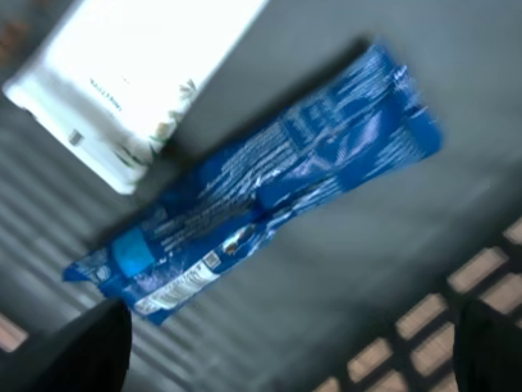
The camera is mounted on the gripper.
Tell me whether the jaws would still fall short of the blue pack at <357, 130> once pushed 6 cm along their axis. Yes
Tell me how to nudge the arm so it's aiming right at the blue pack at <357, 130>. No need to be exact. About 3 cm right and 1 cm up.
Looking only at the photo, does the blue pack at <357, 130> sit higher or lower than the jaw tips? In the photo, the blue pack at <357, 130> appears higher than the jaw tips.
